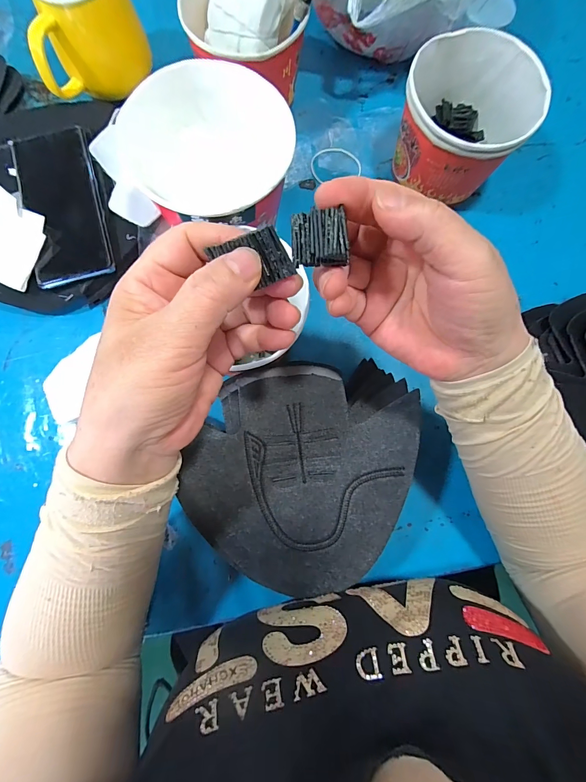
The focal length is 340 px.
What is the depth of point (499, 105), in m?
0.288
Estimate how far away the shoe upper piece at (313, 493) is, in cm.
26.3
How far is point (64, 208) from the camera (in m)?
0.320
